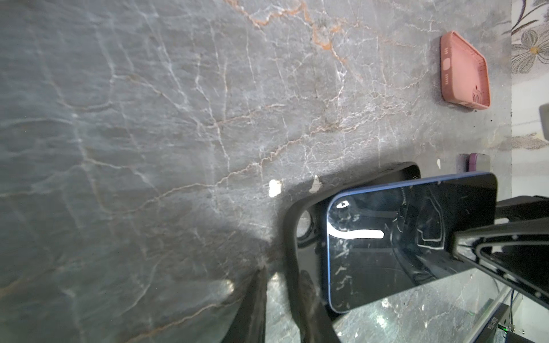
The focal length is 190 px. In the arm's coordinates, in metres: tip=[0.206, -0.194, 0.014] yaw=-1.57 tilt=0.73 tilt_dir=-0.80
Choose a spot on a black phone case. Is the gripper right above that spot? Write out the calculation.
Black phone case: at (292, 237)
Where the gripper would land: (269, 271)
Gap right in the image: about 0.008 m
Gap up in the image: about 0.018 m
Image right, in the arm's axes = (cos(yaw), sin(yaw)) = (cos(-1.57), sin(-1.57)) = (0.001, -1.000)
Image up, in the arm's axes = (-sin(yaw), cos(yaw)) = (1.000, 0.001)
Move = gap right * image right + gap up * image up = 0.008 * (0.001, -1.000) + 0.018 * (1.000, 0.001) = (0.018, -0.008) m
Goal = tip + move = (0.206, -0.194) + (0.018, -0.008) = (0.224, -0.202) m
Length of the move = sqrt(0.018^2 + (-0.008)^2) = 0.01970 m
Lined up (within 0.02 m)? 0.01970 < 0.02, so yes
